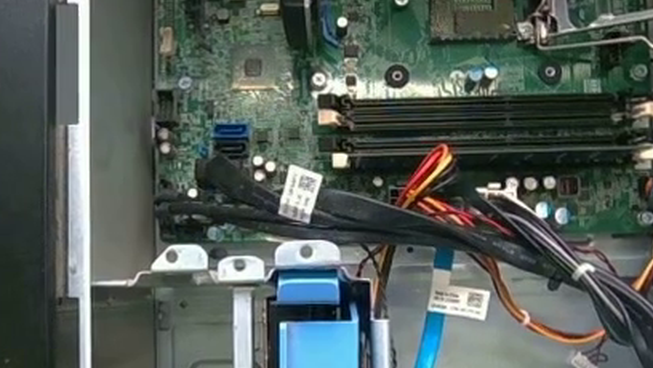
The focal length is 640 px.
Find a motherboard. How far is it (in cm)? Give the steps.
Pixel: (346, 5)
Endpoints: (157, 48), (648, 48)
Apparent size = 648 − 157 = 491 px
Physical size ≈ 24.2 cm
Distance from the camera = focal length × physical size ÷ apparent size = 640 × 24.2 ÷ 491 = 31.5 cm
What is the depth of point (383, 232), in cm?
24.6
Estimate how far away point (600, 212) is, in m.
0.308
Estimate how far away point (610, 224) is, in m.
0.309
